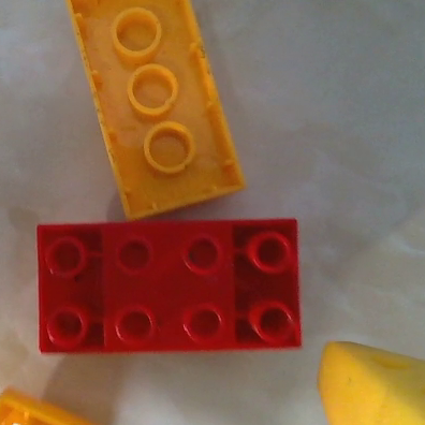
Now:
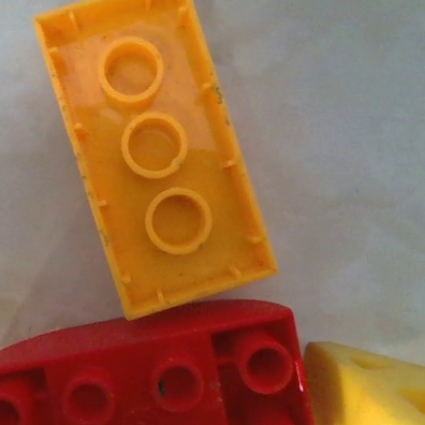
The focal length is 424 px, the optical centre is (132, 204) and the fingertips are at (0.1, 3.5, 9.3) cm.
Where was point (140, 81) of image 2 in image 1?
[142, 42]
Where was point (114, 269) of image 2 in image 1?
[118, 182]
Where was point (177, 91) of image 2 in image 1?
[171, 49]
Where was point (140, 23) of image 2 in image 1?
out of view
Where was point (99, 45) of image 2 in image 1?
[112, 13]
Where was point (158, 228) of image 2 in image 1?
[153, 152]
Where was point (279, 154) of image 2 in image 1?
[247, 97]
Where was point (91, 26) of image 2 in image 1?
out of view
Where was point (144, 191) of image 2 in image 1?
[143, 124]
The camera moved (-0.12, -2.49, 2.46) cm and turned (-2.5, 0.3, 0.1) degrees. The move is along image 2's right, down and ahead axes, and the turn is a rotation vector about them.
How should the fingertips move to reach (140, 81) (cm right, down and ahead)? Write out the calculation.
Match in image 1: (142, 42)
Lens distortion: small
Without the rotation = (142, 42) rotated by (2.5, -0.3, -0.1) degrees = (140, 20)
Parallax in y = 20 - 81 = -61 px
Pixels from centre = 20 - 204 = -184 px
Depth = (focal length * move down - pixels from centre * move ahead) / parallax = (424 * (-2.49) - (-184) * 2.46) / (-61) = (-1055.76 - (-452.64)) / (-61) = -603.12 / (-61) = 9.9 cm
Right of the camera = (x - centre x) * depth / focal length = (140 - 132) * 9.9 / 424 = 0.2 cm
Down from the camera = (y - centre y) * depth / focal length = (81 - 204) * 9.9 / 424 = -2.9 cm
From the fingertips = (right, down, depth) - fingertips = (0.2, -2.9, 9.9) - (0.1, 3.5, 9.3) = (0.1, -6.4, 0.6) cm
Between the fingers? no
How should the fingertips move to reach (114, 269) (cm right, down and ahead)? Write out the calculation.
Match in image 1: (118, 182)
Lens distortion: small
Without the rotation = (118, 182) rotated by (2.5, -0.3, -0.1) degrees = (116, 163)
Parallax in y = 163 - 269 = -106 px
Pixels from centre = 163 - 204 = -41 px
Depth = (focal length * move down - pixels from centre * move ahead) / parallax = (424 * (-2.49) - (-41) * 2.46) / (-106) = (-1055.76 - (-100.86)) / (-106) = -954.9 / (-106) = 9.0 cm
Right of the camera = (x - centre x) * depth / focal length = (114 - 132) * 9.0 / 424 = -0.4 cm
Down from the camera = (y - centre y) * depth / focal length = (269 - 204) * 9.0 / 424 = 1.4 cm
From the fingertips = (right, down, depth) - fingertips = (-0.4, 1.4, 9.0) - (0.1, 3.5, 9.3) = (-0.5, -2.1, -0.3) cm
Between the fingers? no
